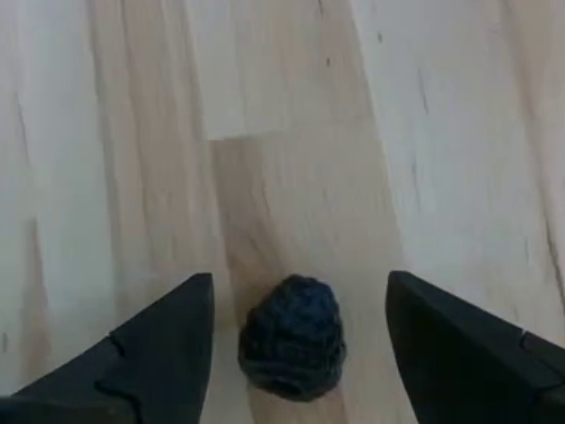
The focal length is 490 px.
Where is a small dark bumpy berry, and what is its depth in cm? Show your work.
Location: (292, 351)
Endpoints: (281, 396), (308, 279)
Size in pixels = sqrt((308 - 281)^2 + (396 - 279)^2) = 120 px
Actual size: about 2.6 cm
Depth = focal length * actual size / size in pixels = 490 * 2.6 / 120 = 10.6 cm
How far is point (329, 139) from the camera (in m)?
0.124
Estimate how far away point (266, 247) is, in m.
0.118
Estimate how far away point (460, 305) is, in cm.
8.6
